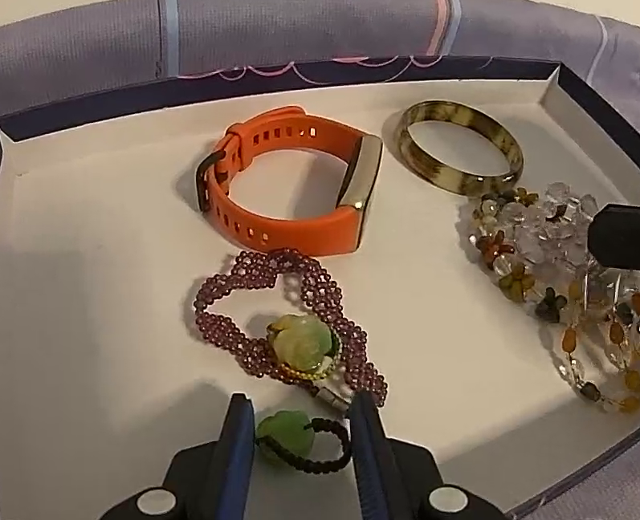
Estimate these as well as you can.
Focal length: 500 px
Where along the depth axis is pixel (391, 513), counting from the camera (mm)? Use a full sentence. Looking through the camera, pixel (391, 513) is about 76 millimetres away.
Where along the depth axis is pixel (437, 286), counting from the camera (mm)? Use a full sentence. Looking through the camera, pixel (437, 286) is about 169 millimetres away.
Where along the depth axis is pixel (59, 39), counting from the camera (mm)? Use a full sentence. Looking through the camera, pixel (59, 39) is about 205 millimetres away.
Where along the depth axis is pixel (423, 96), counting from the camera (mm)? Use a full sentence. Looking through the camera, pixel (423, 96) is about 233 millimetres away.
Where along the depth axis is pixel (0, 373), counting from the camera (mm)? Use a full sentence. Looking through the camera, pixel (0, 373) is about 115 millimetres away.
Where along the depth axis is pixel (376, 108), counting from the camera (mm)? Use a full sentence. Looking through the camera, pixel (376, 108) is about 225 millimetres away.
